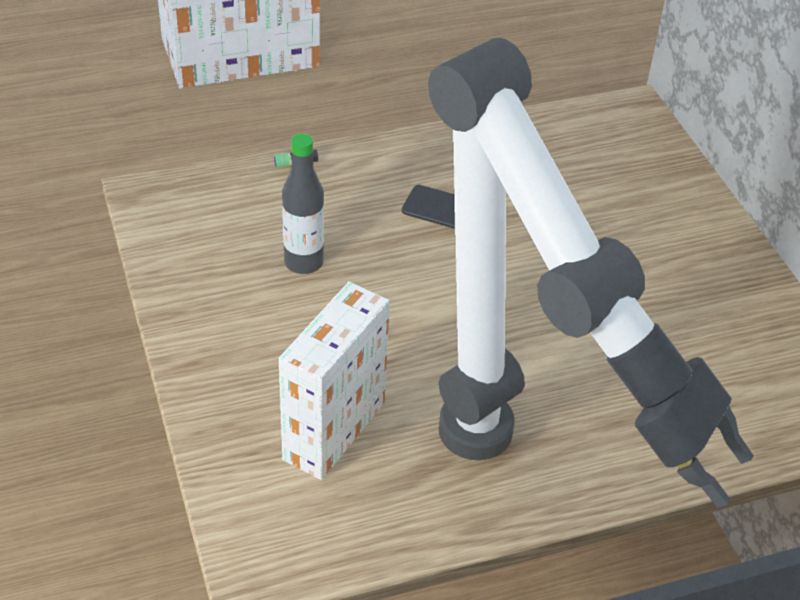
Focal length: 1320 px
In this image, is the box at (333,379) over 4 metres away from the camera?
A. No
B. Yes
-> A. No
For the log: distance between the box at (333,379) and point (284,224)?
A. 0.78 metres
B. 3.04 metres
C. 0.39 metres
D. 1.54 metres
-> C. 0.39 metres
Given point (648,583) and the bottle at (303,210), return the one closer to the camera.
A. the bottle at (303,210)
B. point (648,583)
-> A. the bottle at (303,210)
